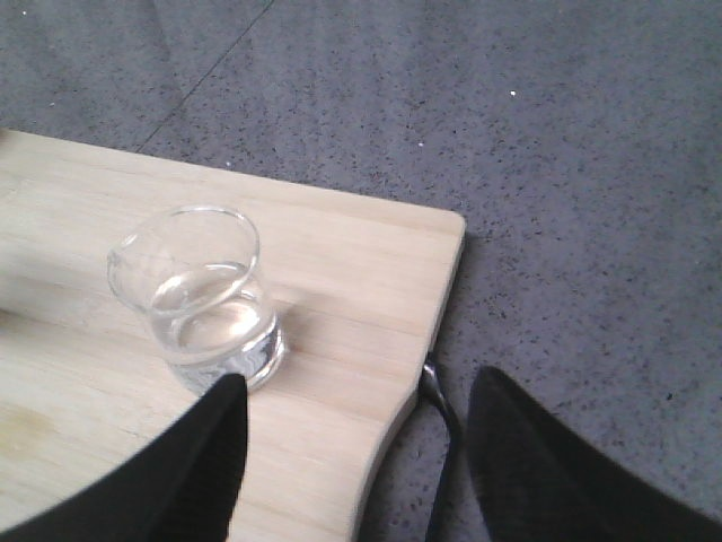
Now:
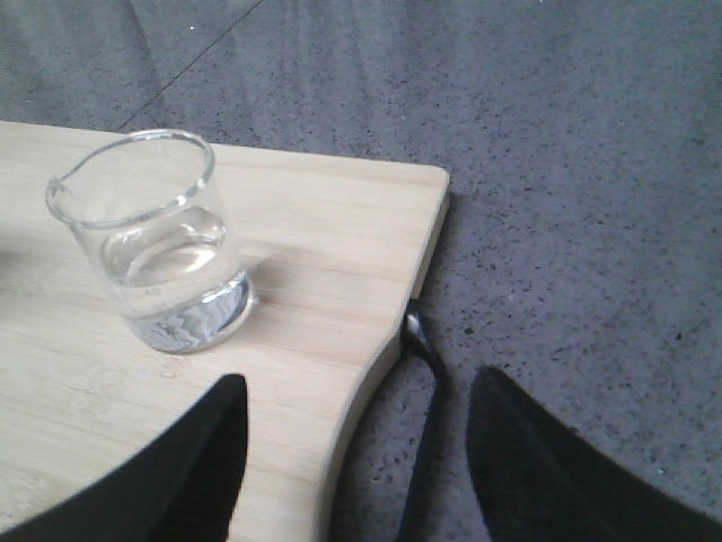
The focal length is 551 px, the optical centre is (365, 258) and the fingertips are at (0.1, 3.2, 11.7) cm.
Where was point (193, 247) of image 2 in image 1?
[234, 302]
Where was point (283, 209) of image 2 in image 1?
[309, 252]
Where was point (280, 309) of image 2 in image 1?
[308, 359]
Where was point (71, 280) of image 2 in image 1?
[115, 318]
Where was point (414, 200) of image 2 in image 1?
[432, 249]
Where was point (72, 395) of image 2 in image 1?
[124, 438]
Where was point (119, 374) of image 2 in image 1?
[165, 418]
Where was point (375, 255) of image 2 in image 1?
[395, 307]
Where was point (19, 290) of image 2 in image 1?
[67, 326]
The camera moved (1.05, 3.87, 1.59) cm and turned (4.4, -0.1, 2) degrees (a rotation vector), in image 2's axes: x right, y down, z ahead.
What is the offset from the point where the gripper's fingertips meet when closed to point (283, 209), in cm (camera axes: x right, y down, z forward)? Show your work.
Same point in image 1: (309, 252)
Lens distortion: small
With the camera's turn undone = (309, 252) rotated by (-4.4, 0.1, -2) degrees = (310, 296)
Parallax in y = 296 - 209 = 87 px
Pixels from centre = 296 - 258 = 38 px
Depth = (focal length · move down - pixels from centre · move ahead) / parallax = (551 · 3.87 - 38 · 1.59) / 87 = (2132.37 - 60.42) / 87 = 2071.95 / 87 = 23.8 cm
Right of the camera = (x - centre x) · depth / focal length = (283 - 365) · 23.8 / 551 = -3.5 cm
Down from the camera = (y - centre y) · depth / focal length = (209 - 258) · 23.8 / 551 = -2.1 cm
From the fingertips = (right, down, depth) - fingertips = (-3.5, -2.1, 23.8) - (0.1, 3.2, 11.7) = (-3.6, -5.3, 12.1) cm
Between the fingers? no
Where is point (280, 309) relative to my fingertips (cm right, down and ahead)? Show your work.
Same point in image 1: (308, 359)
Lens distortion: small
With the camera's turn undone = (308, 359) rotated by (-4.4, 0.1, -2) degrees = (312, 405)
Parallax in y = 405 - 309 = 96 px
Pixels from centre = 405 - 258 = 147 px
Depth = (focal length · move down - pixels from centre · move ahead) / parallax = (551 · 3.87 - 147 · 1.59) / 96 = (2132.37 - 233.73) / 96 = 1898.64 / 96 = 19.8 cm
Right of the camera = (x - centre x) · depth / focal length = (280 - 365) · 19.8 / 551 = -3.1 cm
Down from the camera = (y - centre y) · depth / focal length = (309 - 258) · 19.8 / 551 = 1.8 cm
From the fingertips = (right, down, depth) - fingertips = (-3.1, 1.8, 19.8) - (0.1, 3.2, 11.7) = (-3.2, -1.4, 8.1) cm
Between the fingers? no
